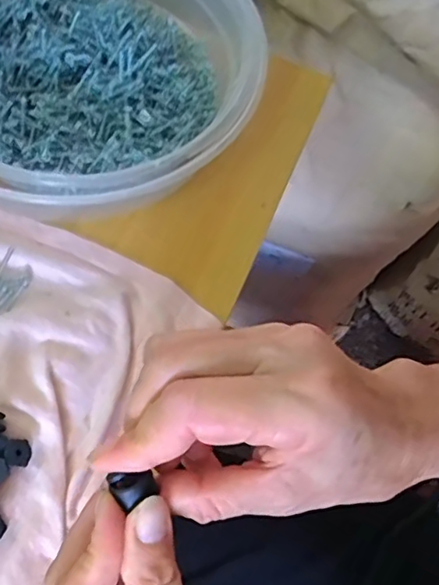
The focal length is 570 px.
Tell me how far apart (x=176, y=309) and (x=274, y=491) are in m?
0.14

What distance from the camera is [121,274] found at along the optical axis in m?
0.32

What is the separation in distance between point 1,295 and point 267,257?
0.42 metres

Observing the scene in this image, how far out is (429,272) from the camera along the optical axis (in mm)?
847

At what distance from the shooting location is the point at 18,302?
30.2 centimetres

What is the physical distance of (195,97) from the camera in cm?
37.5

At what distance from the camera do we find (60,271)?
0.32 m

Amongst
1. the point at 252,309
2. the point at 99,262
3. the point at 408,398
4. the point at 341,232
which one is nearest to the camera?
the point at 408,398

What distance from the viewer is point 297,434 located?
0.19 meters

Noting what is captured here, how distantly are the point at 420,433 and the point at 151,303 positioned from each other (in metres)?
0.15

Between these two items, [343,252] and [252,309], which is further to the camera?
[252,309]

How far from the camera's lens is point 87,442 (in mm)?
271

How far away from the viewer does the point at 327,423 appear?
18.6 centimetres

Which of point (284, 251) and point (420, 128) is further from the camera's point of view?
point (284, 251)

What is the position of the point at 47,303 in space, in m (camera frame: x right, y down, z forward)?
(-0.094, 0.006, 0.304)

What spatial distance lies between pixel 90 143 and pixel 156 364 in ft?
0.64

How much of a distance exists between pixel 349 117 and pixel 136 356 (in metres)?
0.36

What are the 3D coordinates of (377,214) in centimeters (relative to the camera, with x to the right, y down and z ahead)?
(14.6, -6.9, 61.1)

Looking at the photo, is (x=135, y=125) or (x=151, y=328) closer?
(x=151, y=328)

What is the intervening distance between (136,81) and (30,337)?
0.17 metres

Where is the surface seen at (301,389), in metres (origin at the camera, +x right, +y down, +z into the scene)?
(0.025, 0.032, 0.186)

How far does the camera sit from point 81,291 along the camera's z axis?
313 mm

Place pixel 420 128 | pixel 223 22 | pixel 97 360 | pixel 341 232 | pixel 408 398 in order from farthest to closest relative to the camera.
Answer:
pixel 341 232, pixel 420 128, pixel 223 22, pixel 97 360, pixel 408 398
